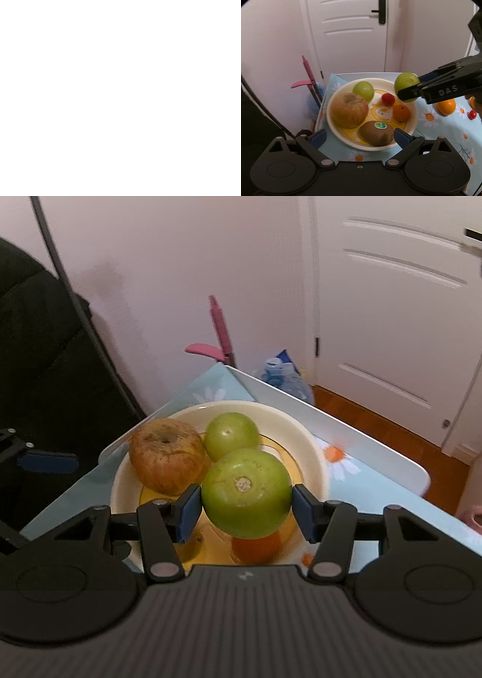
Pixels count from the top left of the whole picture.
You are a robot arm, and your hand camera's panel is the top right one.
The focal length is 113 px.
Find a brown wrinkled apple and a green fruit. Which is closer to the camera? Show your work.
Brown wrinkled apple: at (348, 110), depth ≈ 19.1 cm
Green fruit: at (363, 90), depth ≈ 24.5 cm
Depths: 19.1 < 24.5
Closer to the camera: brown wrinkled apple
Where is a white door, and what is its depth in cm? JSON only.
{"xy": [349, 34], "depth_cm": 95.2}
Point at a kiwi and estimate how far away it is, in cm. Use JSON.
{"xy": [376, 133], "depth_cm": 18.5}
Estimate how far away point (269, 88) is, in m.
0.51
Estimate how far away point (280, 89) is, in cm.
62.3
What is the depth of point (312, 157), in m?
0.06
